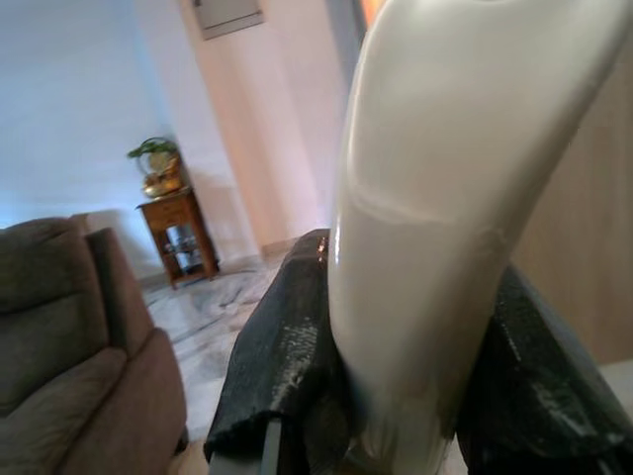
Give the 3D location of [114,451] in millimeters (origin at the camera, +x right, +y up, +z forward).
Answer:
(-486, -525, 954)

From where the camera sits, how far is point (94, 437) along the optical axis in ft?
3.012

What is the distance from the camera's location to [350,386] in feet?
0.200

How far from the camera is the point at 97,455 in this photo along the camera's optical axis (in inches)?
35.99

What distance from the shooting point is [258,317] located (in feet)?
0.205

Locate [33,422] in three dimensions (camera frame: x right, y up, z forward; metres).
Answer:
(-0.621, -0.415, 0.875)

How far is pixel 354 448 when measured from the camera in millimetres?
67

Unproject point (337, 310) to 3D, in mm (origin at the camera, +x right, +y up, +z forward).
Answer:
(3, -11, 59)

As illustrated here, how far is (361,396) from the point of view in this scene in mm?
61

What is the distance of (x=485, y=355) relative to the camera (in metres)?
0.060

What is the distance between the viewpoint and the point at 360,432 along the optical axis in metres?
0.065

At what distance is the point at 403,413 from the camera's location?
0.204ft
